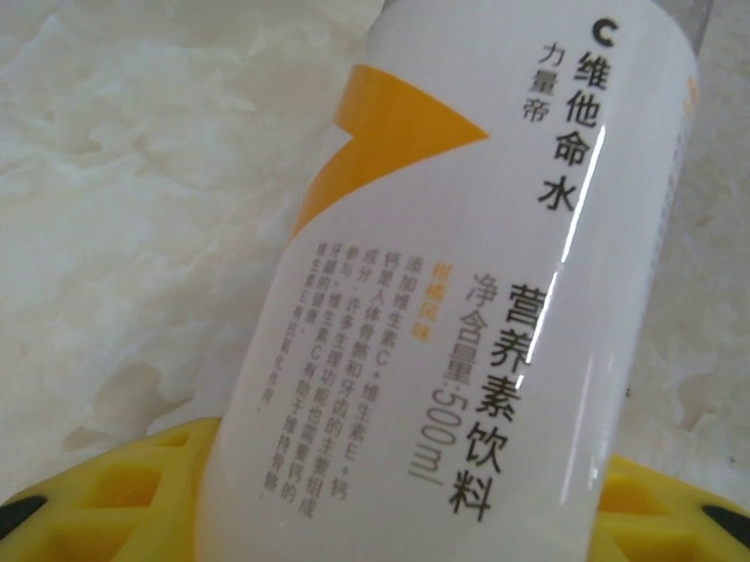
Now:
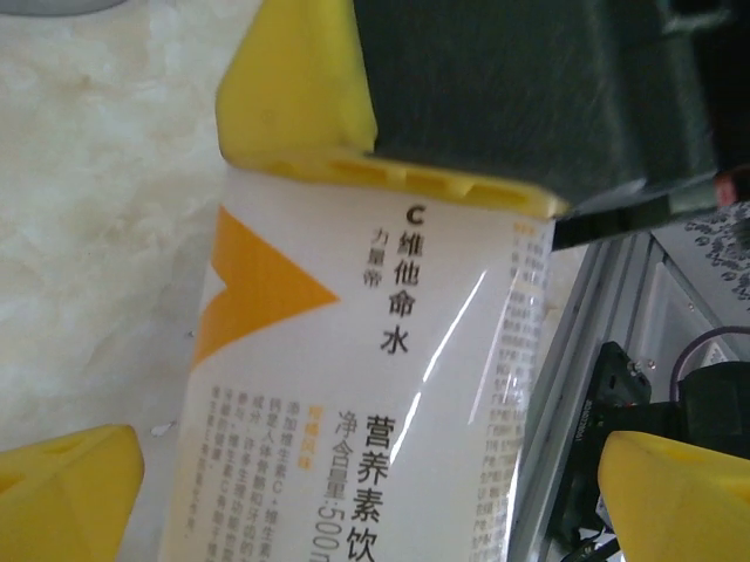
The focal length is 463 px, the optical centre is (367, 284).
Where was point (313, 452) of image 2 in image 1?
moved
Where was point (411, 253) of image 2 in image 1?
moved
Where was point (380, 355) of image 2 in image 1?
moved
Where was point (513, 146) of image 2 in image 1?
out of view
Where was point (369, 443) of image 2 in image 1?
moved
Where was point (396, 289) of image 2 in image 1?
moved
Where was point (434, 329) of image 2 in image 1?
moved
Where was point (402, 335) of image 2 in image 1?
moved
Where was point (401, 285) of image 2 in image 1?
moved
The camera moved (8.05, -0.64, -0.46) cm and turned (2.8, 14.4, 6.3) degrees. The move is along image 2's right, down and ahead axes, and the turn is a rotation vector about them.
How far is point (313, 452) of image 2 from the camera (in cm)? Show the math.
Match in image 1: it moved, so can't triangulate
Estimated depth ≈ 7.0 cm
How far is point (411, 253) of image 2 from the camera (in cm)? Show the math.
Match in image 1: it moved, so can't triangulate
Estimated depth ≈ 7.4 cm
